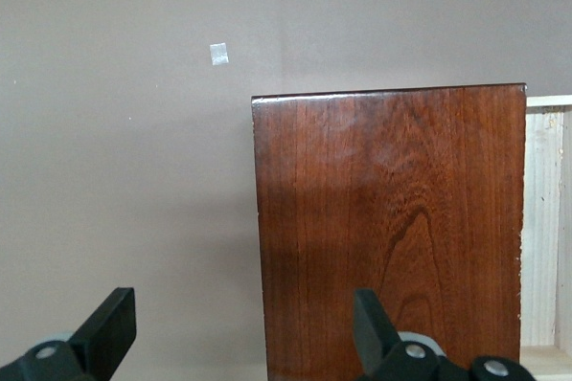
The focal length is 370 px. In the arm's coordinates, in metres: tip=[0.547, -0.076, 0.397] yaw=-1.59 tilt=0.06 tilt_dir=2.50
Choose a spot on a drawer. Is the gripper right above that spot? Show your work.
Drawer: at (543, 230)
Where the gripper would land: (265, 194)
Offset right in the image ≈ 0.333 m
Offset up in the image ≈ -0.071 m
Image right, in the arm's axes = (cos(yaw), sin(yaw)) = (cos(-1.59), sin(-1.59)) = (-0.019, -1.000)
Image up, in the arm's axes = (-sin(yaw), cos(yaw)) = (1.000, -0.019)
Move = offset right × image right + offset up × image up = 0.333 × (-0.019, -1.000) + (-0.071) × (1.000, -0.019) = (-0.077, -0.332) m
Target = tip + move = (0.547, -0.076) + (-0.077, -0.332) = (0.470, -0.408) m
Distance to move = √((-0.077)² + (-0.332)²) = 0.341 m
Lined up (within 0.02 m)? 0.341 ≥ 0.02, so no
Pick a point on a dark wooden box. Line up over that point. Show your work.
Dark wooden box: at (390, 230)
Where the gripper would land: (265, 194)
Offset right in the image ≈ 0.121 m
Offset up in the image ≈ -0.038 m
Image right, in the arm's axes = (cos(yaw), sin(yaw)) = (cos(-1.59), sin(-1.59)) = (-0.019, -1.000)
Image up, in the arm's axes = (-sin(yaw), cos(yaw)) = (1.000, -0.019)
Move = offset right × image right + offset up × image up = 0.121 × (-0.019, -1.000) + (-0.038) × (1.000, -0.019) = (-0.040, -0.120) m
Target = tip + move = (0.547, -0.076) + (-0.040, -0.120) = (0.507, -0.196) m
Distance to move = √((-0.040)² + (-0.120)²) = 0.126 m
Already lined up (within 0.02 m)? 0.126 ≥ 0.02, so no
